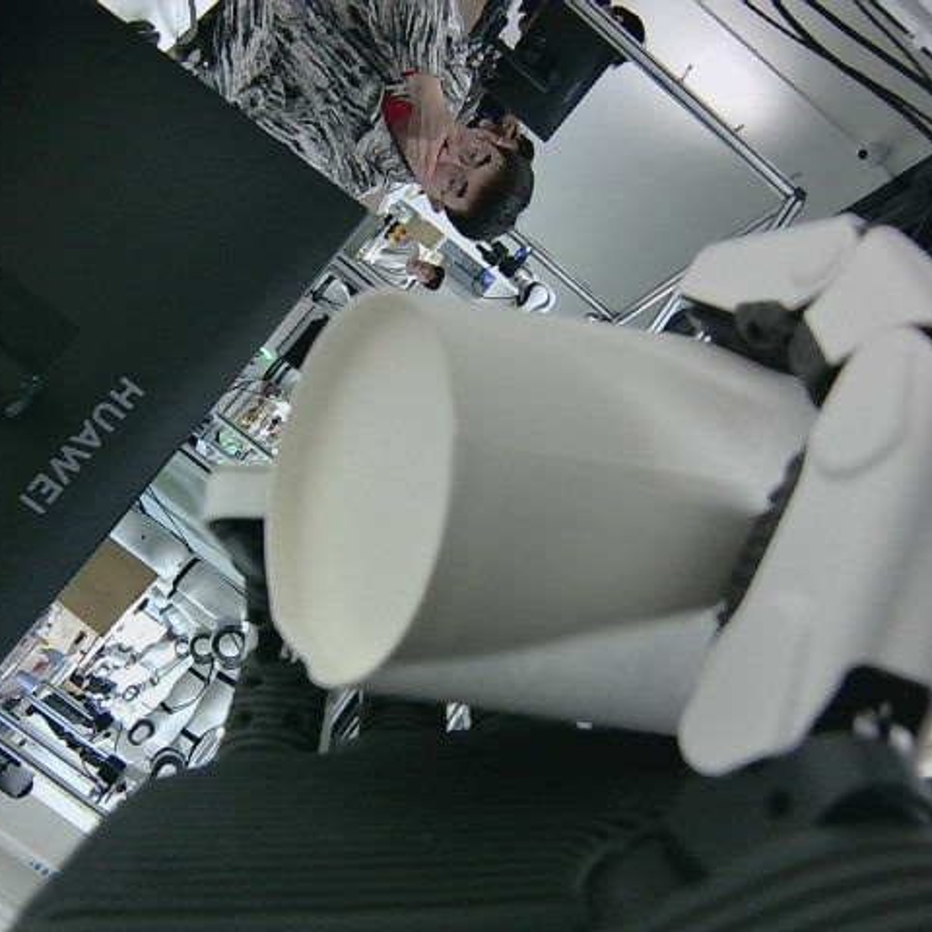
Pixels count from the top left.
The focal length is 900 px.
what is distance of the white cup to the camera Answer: Around 104 mm
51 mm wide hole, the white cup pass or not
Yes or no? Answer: No
